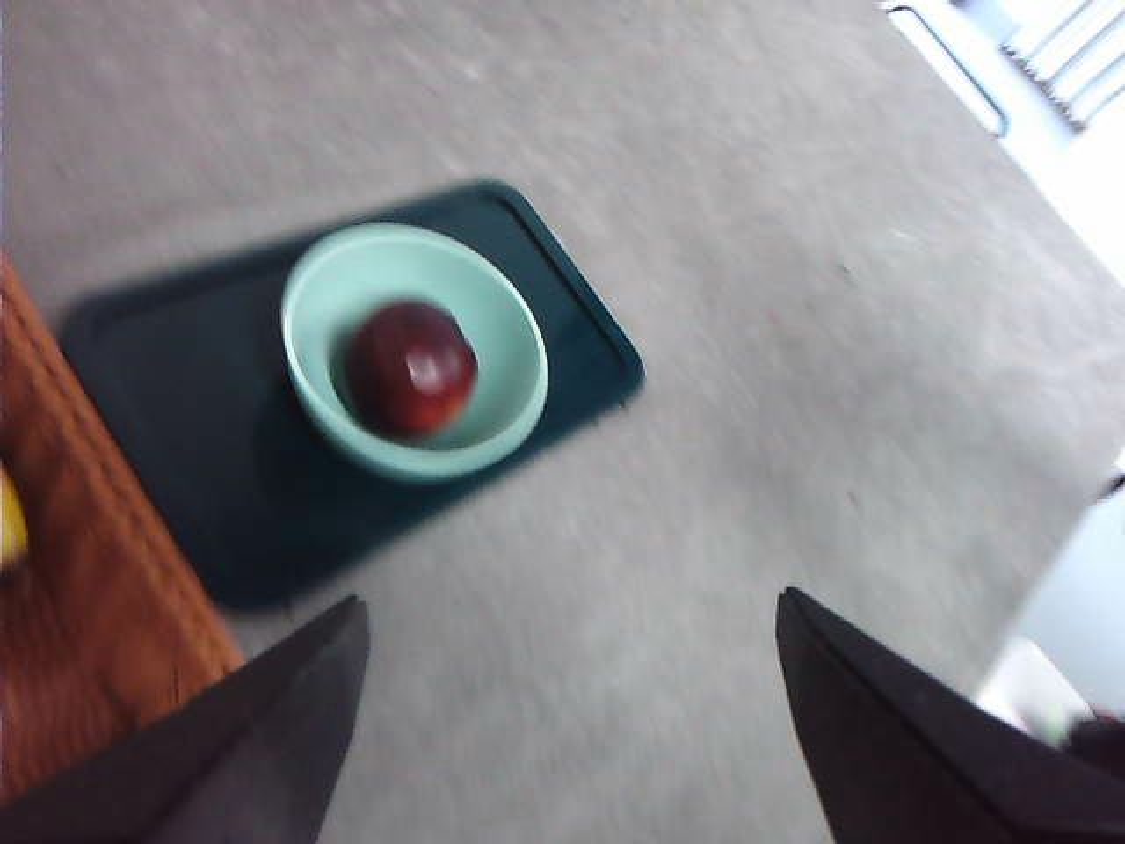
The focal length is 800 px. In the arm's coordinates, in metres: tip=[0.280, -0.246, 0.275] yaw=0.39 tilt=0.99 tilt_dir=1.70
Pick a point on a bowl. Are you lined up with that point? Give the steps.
Bowl: at (512, 319)
Going straight down, the gripper lands at: (343, 823)
Error right in the picture ≈ 0.038 m
Error up in the picture ≈ 0.222 m
Picture right, in the arm's axes = (cos(yaw), sin(yaw)) = (cos(0.39), sin(0.39)) = (0.925, 0.380)
Picture up, in the arm's axes = (-sin(yaw), cos(yaw)) = (-0.380, 0.925)
Move = error right × picture right + error up × picture up = 0.038 × (0.925, 0.380) + 0.222 × (-0.380, 0.925) = (-0.049, 0.220) m
Target = tip + move = (0.280, -0.246) + (-0.049, 0.220) = (0.231, -0.026) m
Length of the move = √((-0.049)² + 0.220²) = 0.225 m
Lined up (within 0.02 m)? 0.225 ≥ 0.02, so no
